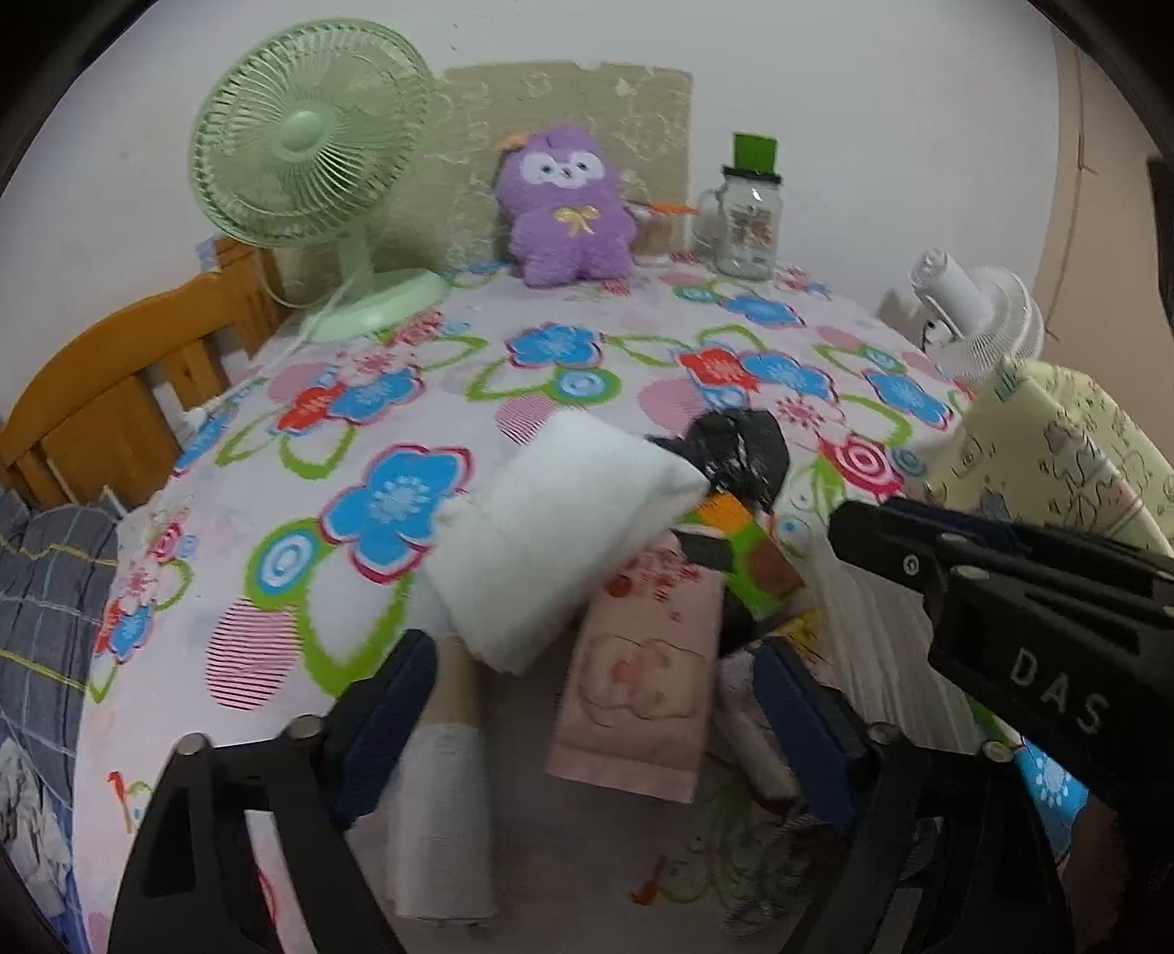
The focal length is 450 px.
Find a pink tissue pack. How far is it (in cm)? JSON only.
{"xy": [637, 693], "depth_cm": 11.5}
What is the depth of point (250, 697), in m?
0.13
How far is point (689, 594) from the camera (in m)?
0.14
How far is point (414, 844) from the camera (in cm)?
9.5
